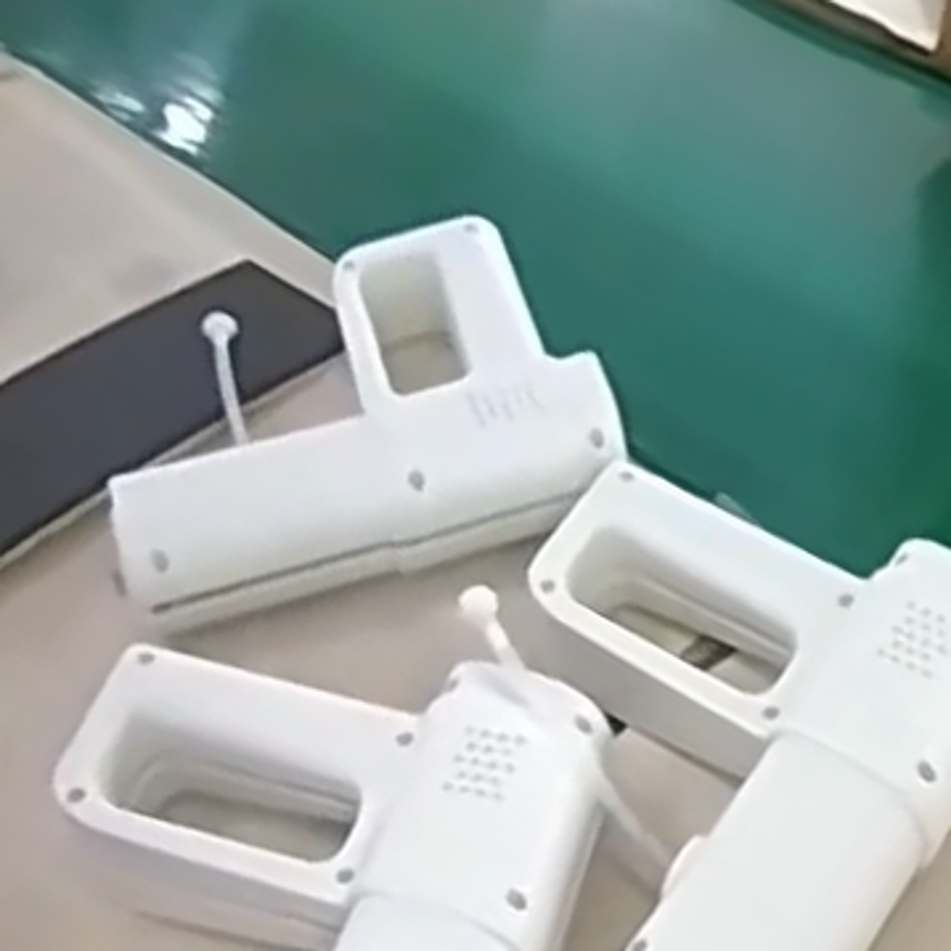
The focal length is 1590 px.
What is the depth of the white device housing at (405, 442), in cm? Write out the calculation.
Edge pixels: (111, 524), (607, 377)
Actual size: about 22.9 cm
Apparent size = sqrt((607 - 111)^2 + (524 - 377)^2) = 517 px
Depth = focal length * actual size / apparent size = 1590 * 22.9 / 517 = 70.4 cm
